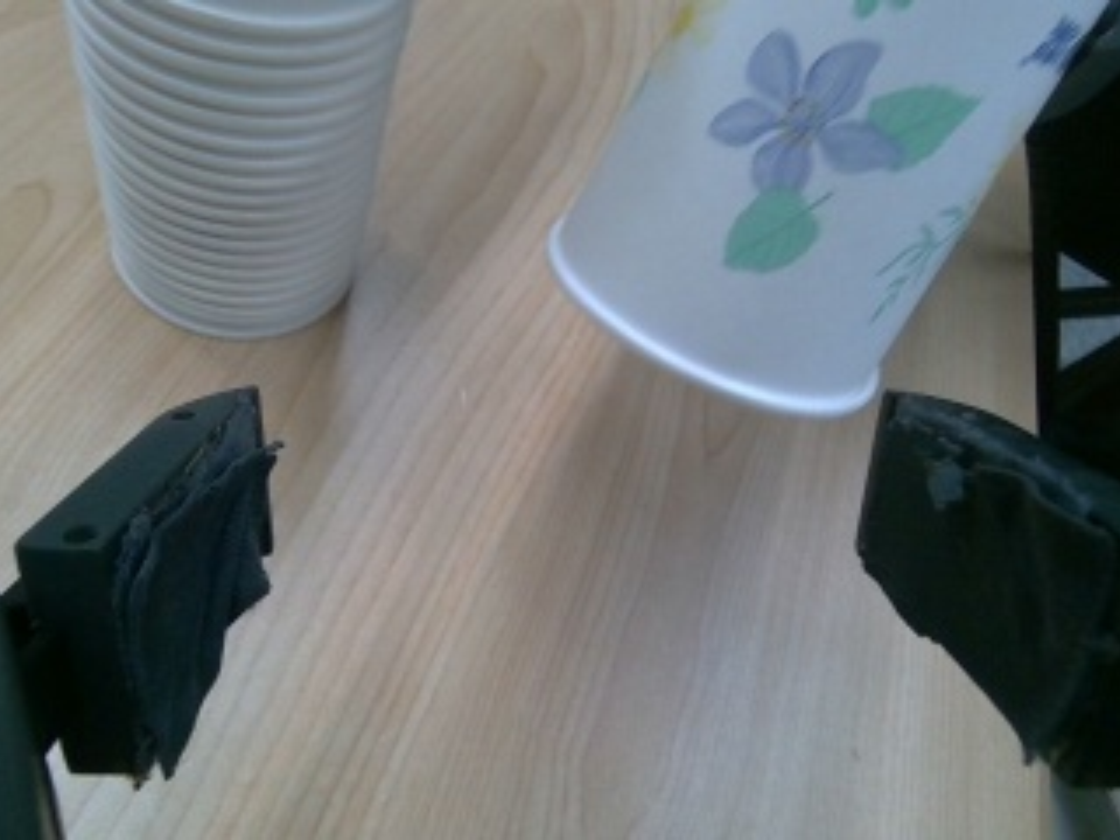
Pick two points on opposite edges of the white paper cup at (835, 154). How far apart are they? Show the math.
Physical size ≈ 5.3 cm
Edges: (663, 51), (961, 229)
Size in pixels = √((961 - 663)² + (229 - 51)²) = 347 px
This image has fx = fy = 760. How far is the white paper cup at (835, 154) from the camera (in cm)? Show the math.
Depth = focal length · physical size / size in pixels = 760 · 5.3 / 347 = 11.6 cm
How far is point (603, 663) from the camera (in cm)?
20.2
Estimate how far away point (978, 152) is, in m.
0.11
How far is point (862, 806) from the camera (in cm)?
20.2
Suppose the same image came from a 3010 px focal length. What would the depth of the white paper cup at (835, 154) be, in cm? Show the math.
Depth = focal length · physical size / size in pixels = 3010 · 5.3 / 347 = 46.0 cm
